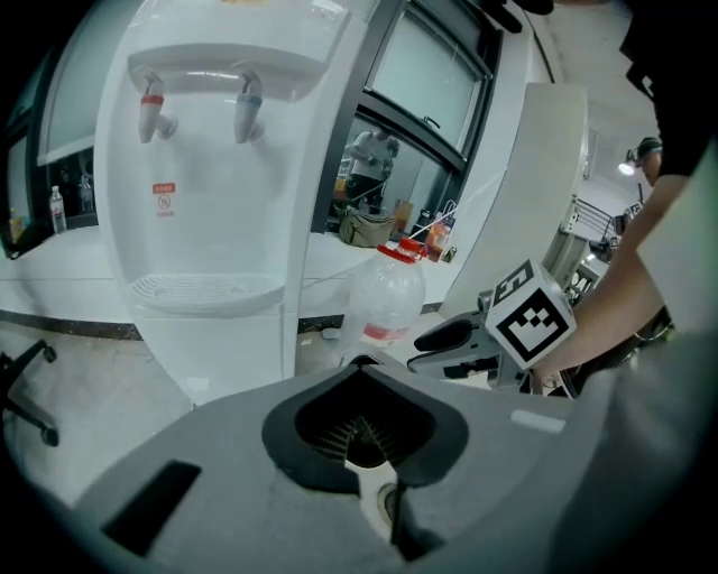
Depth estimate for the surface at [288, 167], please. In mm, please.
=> 175 millimetres
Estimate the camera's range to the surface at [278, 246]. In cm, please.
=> 22.4 centimetres
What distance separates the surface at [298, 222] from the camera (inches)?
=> 8.0 inches
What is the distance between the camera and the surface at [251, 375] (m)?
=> 0.321 metres
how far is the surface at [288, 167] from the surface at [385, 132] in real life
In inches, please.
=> 38.3 inches
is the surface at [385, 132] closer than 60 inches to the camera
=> Yes
